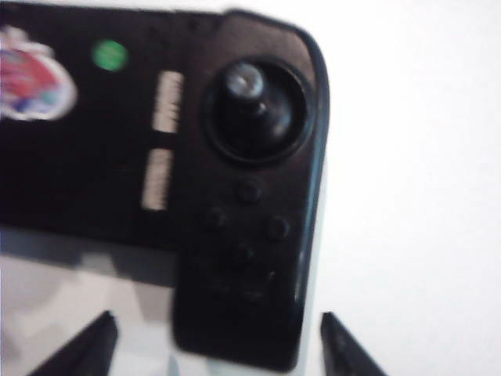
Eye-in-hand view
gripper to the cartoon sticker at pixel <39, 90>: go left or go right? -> left
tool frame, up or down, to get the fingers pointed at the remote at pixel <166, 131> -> up
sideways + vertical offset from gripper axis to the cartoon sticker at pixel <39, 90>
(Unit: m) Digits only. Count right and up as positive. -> [-0.066, 0.046]
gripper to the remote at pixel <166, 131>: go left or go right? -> left
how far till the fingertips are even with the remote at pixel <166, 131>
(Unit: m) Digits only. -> 0.046
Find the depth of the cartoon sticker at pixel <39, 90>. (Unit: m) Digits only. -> 0.123
